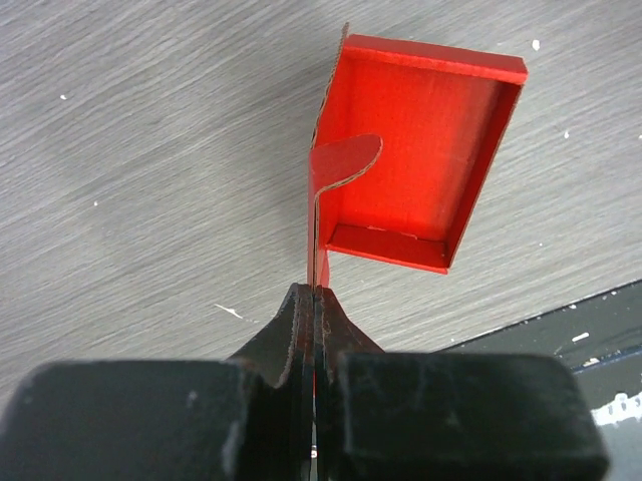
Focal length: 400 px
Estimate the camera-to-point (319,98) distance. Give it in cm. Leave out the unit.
25.4
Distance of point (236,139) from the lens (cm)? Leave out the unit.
26.4
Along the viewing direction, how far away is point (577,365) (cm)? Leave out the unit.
32.2
